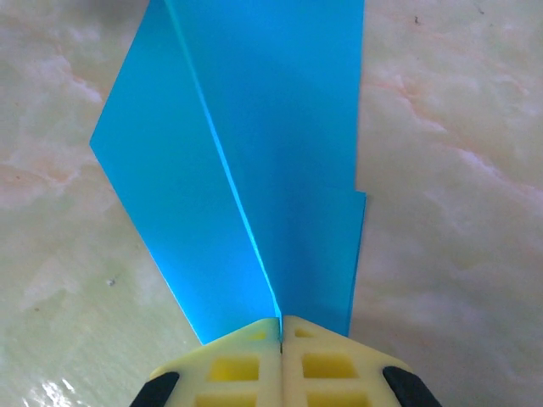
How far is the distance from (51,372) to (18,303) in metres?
0.025

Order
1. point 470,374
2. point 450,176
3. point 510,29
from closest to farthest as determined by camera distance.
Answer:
point 470,374, point 450,176, point 510,29

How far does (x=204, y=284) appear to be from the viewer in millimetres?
102

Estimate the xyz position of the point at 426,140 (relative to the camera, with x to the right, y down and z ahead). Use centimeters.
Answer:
(5.7, -2.4, 12.2)

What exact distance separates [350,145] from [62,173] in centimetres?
10.6

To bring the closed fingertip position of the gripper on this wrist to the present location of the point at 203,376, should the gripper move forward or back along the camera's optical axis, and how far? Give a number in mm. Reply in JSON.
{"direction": "back", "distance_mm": 29}

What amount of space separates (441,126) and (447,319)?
70 millimetres

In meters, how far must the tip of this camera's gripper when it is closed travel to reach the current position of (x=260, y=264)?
0.021

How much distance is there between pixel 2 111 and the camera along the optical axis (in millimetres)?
130

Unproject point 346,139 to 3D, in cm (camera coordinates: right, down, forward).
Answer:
(2.7, -2.4, 12.1)

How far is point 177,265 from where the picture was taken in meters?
0.105

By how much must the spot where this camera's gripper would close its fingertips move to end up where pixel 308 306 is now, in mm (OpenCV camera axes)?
(9, -6, 6)

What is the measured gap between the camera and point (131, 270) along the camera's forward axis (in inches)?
4.15

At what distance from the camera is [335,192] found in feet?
0.369

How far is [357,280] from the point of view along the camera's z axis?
0.339 ft

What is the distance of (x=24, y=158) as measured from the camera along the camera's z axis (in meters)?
0.122

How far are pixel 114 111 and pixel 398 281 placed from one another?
120mm

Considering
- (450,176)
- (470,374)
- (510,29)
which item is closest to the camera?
(470,374)

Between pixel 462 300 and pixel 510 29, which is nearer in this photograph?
pixel 462 300

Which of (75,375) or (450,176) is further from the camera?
(450,176)

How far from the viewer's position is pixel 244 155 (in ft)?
0.385

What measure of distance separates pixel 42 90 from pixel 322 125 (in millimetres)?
115

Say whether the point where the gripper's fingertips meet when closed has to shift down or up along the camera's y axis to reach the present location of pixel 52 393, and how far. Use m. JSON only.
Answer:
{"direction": "down", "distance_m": 0.017}

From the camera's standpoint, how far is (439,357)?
3.73 inches

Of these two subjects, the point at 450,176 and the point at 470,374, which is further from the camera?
the point at 450,176

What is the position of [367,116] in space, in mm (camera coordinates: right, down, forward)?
(36, -34, 126)
